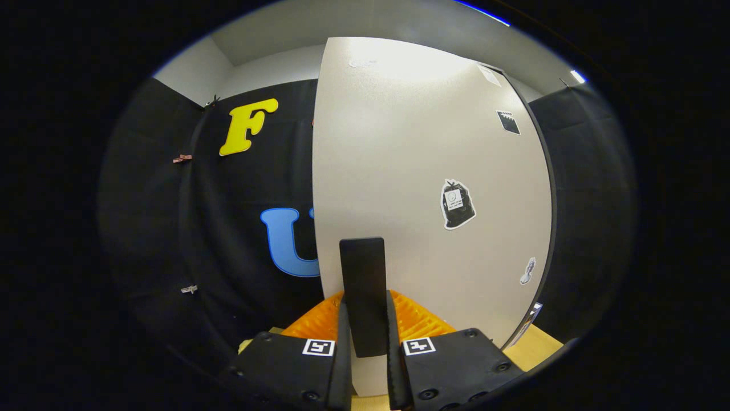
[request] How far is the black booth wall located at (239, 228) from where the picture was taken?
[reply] 0.583 meters
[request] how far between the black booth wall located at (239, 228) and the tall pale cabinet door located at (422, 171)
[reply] 0.689 meters
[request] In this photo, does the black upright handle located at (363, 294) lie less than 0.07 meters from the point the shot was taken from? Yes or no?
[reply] No
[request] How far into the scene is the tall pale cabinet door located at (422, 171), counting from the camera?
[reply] 0.180 meters
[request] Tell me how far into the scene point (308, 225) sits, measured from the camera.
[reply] 0.631 meters
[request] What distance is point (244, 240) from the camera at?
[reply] 0.585 meters
